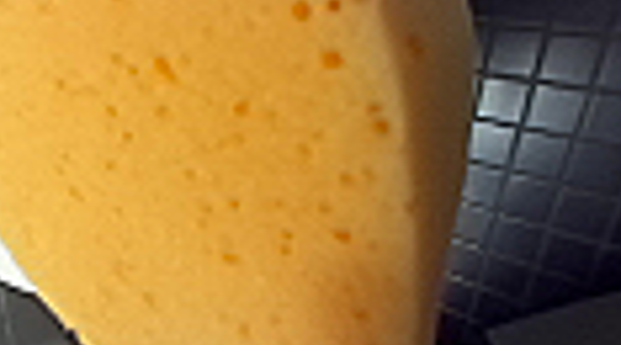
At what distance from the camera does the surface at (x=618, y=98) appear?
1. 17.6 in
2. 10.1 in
1
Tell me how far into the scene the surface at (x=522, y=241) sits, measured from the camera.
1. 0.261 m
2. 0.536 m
2
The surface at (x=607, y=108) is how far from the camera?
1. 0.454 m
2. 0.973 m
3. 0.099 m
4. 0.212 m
1
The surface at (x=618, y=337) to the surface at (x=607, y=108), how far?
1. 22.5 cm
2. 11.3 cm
1
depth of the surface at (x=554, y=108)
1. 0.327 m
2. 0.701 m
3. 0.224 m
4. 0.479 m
4
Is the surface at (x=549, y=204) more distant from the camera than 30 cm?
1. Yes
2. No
1
